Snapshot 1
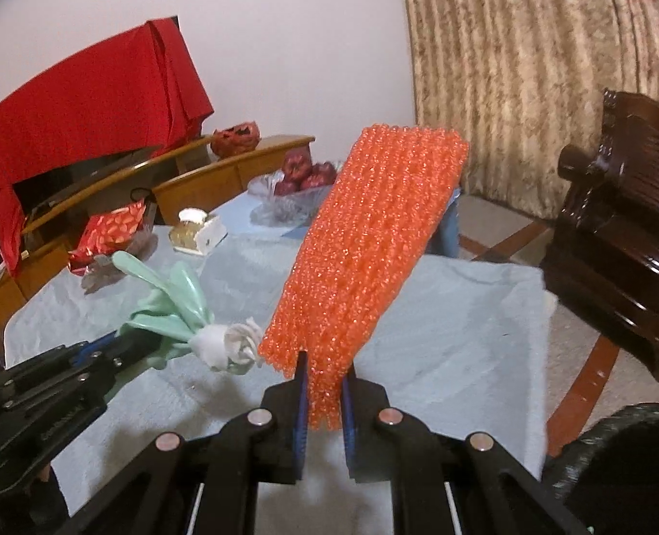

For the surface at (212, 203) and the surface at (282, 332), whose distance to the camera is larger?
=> the surface at (212, 203)
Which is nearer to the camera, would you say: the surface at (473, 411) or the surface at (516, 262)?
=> the surface at (473, 411)
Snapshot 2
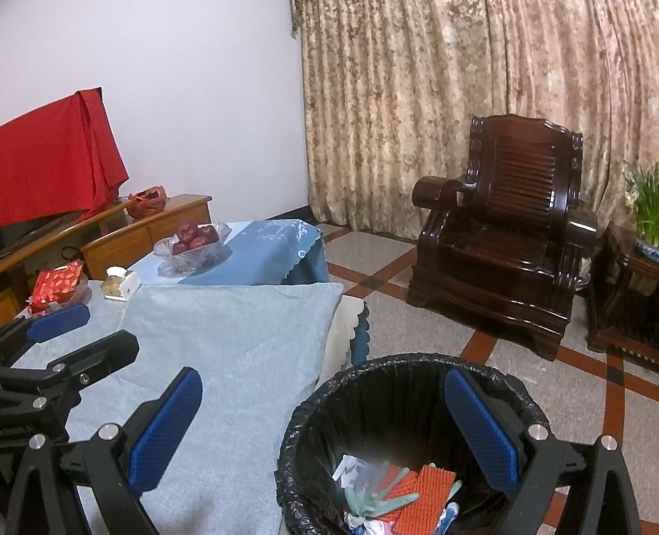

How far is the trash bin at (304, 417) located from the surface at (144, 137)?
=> roughly 1.968 m
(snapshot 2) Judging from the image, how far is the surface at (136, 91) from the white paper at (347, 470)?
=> roughly 2.185 m
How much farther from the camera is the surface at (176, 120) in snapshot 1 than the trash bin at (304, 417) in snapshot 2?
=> 0.694 m
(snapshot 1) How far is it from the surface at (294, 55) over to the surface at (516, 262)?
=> roughly 1.740 m
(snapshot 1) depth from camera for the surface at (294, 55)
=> roughly 1.511 m
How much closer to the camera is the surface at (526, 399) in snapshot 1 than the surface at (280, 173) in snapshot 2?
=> 2.274 m
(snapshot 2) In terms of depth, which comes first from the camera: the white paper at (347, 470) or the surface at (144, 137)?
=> the white paper at (347, 470)
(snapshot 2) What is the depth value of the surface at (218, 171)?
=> roughly 2.036 m
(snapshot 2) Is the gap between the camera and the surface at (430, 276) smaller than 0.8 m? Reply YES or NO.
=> NO
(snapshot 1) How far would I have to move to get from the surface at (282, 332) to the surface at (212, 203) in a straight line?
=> roughly 1.297 m
